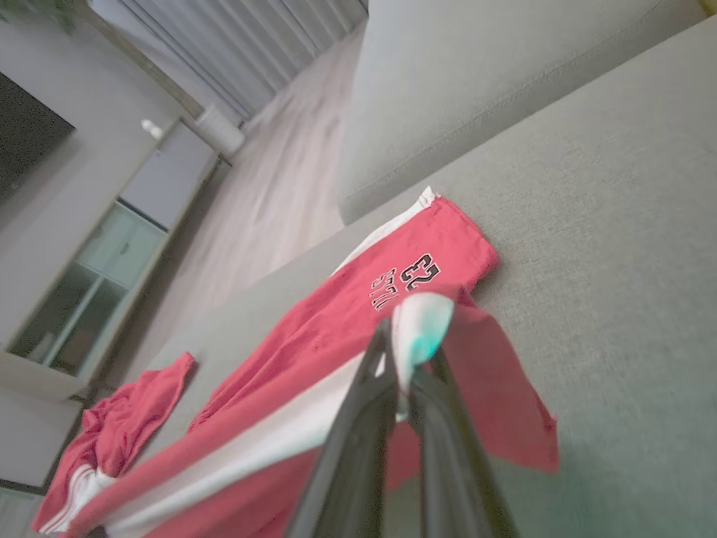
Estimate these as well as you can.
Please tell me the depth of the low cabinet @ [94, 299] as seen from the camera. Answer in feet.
7.0 feet
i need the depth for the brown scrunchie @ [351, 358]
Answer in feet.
not in the image
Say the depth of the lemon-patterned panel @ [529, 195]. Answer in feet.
no lemon-patterned panel in view
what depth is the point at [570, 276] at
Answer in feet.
0.7 feet
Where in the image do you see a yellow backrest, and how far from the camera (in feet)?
no yellow backrest in this image
